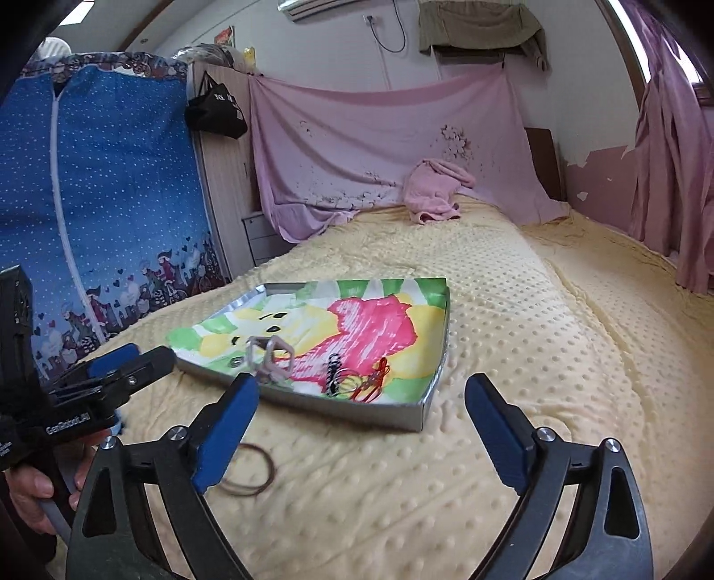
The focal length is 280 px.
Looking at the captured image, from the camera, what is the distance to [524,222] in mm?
1086

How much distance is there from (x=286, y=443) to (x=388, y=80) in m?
1.929

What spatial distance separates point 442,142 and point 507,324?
145.4 cm

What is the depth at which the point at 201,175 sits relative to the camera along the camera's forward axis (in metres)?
1.152

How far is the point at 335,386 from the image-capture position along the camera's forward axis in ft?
0.885

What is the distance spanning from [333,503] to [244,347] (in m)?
0.273

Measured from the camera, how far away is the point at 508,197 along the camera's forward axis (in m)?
1.215

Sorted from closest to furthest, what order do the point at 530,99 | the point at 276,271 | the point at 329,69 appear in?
the point at 276,271 → the point at 530,99 → the point at 329,69

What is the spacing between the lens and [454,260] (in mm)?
574

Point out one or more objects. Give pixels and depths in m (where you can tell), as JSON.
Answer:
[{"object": "brown hair band", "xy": [250, 473]}, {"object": "dark braided band", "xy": [334, 373]}, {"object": "blue patterned wardrobe cover", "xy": [98, 201]}, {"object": "dotted yellow bedspread", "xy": [513, 335], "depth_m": 0.291}, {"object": "shallow grey tray", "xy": [429, 393], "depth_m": 0.200}, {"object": "crumpled pink towel", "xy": [435, 192], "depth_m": 1.087}]

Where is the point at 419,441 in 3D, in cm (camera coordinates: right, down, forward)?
(4.8, 11.0, 19.2)

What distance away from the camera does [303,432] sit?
0.218m

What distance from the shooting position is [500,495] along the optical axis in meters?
0.130

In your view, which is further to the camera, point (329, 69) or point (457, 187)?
point (329, 69)

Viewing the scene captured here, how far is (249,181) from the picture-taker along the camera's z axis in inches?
59.31

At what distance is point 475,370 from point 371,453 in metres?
0.142

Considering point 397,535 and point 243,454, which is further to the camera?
point 243,454

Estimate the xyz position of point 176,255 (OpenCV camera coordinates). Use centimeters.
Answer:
(-77.7, -19.4, 97.8)
